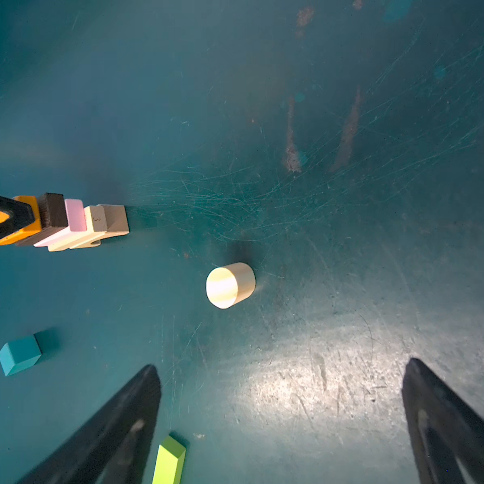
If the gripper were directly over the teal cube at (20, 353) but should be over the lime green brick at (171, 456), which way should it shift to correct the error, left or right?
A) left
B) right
B
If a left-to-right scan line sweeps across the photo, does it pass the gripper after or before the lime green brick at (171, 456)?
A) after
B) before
A
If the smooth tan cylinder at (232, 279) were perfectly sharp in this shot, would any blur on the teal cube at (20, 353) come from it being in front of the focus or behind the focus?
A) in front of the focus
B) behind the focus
B
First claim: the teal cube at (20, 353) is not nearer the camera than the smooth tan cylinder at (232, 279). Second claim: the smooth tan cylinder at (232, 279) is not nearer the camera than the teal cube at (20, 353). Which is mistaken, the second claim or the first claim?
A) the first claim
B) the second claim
B
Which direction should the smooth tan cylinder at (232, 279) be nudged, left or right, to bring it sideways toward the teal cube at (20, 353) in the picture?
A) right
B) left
B
